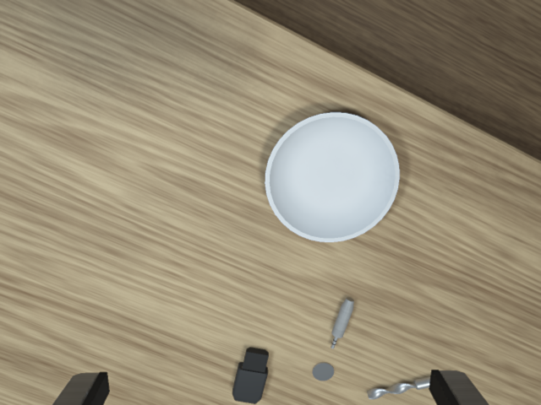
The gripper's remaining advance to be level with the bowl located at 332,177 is 0.227 meters.
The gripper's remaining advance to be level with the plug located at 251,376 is 0.225 meters.
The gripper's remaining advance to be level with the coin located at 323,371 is 0.234 meters.
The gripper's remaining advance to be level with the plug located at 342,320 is 0.225 meters.
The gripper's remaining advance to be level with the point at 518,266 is 0.234 meters.
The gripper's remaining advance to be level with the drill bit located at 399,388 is 0.231 meters.
